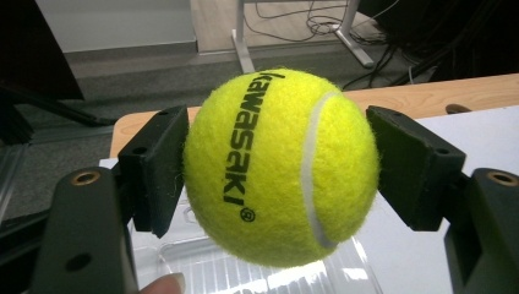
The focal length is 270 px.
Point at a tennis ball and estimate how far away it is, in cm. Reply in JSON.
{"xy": [282, 157], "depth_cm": 7.6}
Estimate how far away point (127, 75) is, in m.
1.49
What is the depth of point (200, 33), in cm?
185.3
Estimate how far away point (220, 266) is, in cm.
23.9
